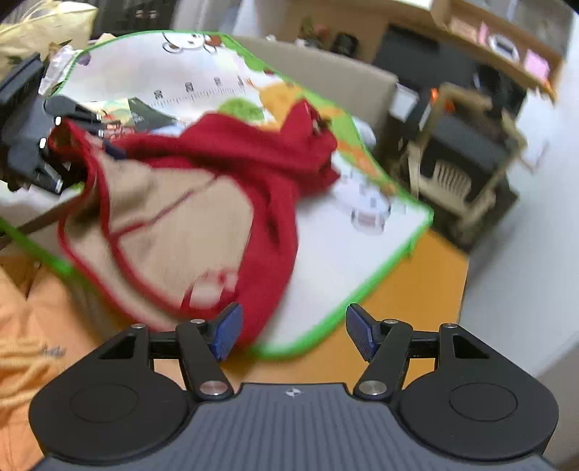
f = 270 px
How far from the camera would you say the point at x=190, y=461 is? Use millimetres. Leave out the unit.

33

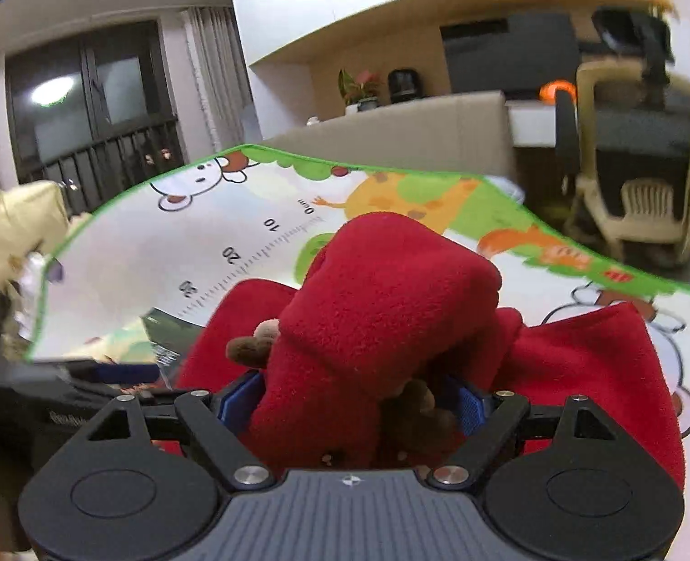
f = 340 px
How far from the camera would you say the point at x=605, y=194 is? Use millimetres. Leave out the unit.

745

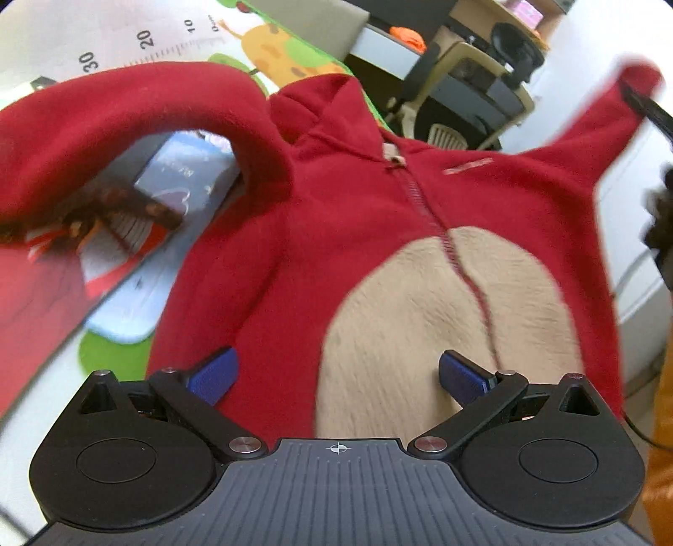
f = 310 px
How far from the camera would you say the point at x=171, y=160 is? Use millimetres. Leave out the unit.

234

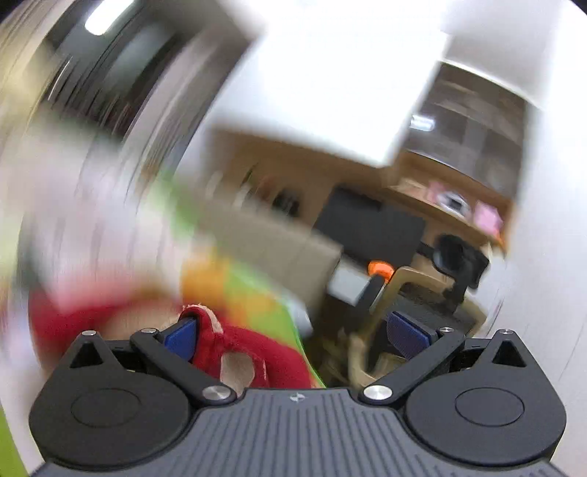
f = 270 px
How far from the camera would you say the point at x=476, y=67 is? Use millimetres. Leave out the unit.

1461

